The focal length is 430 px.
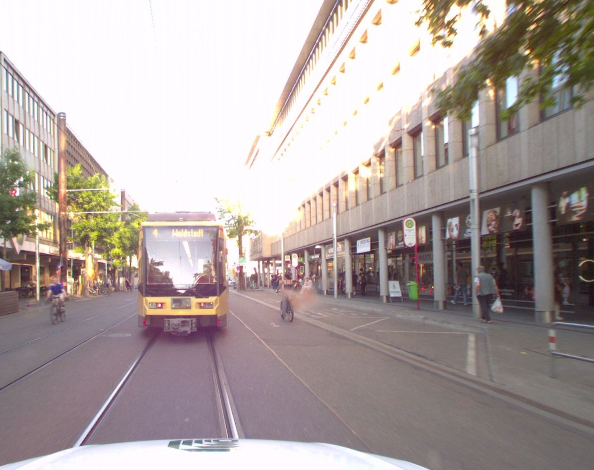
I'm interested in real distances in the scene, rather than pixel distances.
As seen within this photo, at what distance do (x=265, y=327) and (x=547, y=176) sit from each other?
8509 millimetres

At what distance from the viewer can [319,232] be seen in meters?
33.2

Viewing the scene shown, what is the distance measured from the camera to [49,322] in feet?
45.5

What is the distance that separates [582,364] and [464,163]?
31.4 ft

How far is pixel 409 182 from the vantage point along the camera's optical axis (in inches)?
805

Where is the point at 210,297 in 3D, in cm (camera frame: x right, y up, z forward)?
(-210, -147, 1002)

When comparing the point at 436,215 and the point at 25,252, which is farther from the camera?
the point at 25,252

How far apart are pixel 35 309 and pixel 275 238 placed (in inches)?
1349

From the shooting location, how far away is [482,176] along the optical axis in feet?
51.7

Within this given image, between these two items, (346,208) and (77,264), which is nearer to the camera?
(346,208)

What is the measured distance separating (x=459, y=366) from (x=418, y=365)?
646 millimetres

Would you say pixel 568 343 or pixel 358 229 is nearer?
pixel 568 343

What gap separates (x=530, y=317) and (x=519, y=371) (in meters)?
8.28

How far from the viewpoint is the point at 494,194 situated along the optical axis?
1543cm

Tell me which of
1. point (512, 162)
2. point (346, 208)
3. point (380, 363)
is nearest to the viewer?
point (380, 363)

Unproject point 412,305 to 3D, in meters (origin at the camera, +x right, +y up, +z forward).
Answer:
(4.78, -3.16, 20.44)

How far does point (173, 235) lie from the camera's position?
34.3 ft

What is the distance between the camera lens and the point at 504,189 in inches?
585

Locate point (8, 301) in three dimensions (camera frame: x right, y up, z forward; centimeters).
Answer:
(-1277, -286, 1669)

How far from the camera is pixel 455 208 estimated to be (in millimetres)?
18506

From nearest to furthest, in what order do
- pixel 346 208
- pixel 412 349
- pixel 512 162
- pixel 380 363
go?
pixel 380 363
pixel 412 349
pixel 512 162
pixel 346 208

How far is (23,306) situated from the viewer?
2056cm

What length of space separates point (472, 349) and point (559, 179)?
6230mm
